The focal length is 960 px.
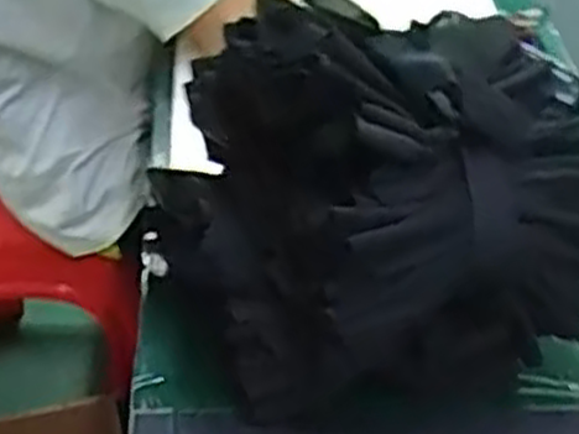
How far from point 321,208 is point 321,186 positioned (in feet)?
0.045

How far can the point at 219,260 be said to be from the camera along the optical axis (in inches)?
21.56

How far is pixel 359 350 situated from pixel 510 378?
10.2cm

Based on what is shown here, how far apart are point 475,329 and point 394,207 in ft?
0.301

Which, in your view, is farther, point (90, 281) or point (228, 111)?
point (90, 281)

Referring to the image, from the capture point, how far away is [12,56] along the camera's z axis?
93.9cm

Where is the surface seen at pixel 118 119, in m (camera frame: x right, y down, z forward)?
(-0.176, -0.100, 1.002)

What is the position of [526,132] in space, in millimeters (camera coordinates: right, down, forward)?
(130, -46, 526)

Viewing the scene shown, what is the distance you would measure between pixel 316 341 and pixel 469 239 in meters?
0.103

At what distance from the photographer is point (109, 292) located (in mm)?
1094

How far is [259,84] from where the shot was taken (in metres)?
0.544

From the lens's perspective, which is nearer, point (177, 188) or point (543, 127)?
point (543, 127)

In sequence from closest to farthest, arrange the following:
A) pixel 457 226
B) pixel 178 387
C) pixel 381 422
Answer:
pixel 457 226 < pixel 381 422 < pixel 178 387

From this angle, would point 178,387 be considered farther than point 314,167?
Yes

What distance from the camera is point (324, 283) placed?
18.71 inches

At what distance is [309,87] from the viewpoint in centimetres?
50.7

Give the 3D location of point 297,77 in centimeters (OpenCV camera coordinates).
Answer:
(0.4, -7.4, 51.6)

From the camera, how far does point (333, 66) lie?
0.484 meters

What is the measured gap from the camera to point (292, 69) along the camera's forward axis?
0.518m

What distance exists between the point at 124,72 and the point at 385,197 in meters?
0.541

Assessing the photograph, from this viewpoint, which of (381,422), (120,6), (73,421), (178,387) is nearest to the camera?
(381,422)

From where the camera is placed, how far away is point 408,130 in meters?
0.480
